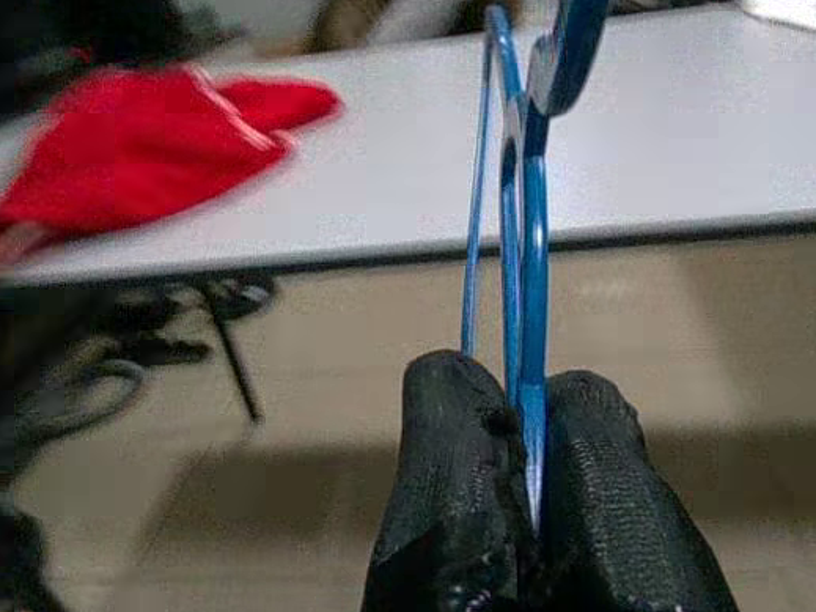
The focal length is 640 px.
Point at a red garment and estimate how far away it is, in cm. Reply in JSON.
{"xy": [136, 145], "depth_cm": 48.5}
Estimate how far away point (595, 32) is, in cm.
6.6
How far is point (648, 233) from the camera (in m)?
0.36
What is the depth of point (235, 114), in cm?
53.0
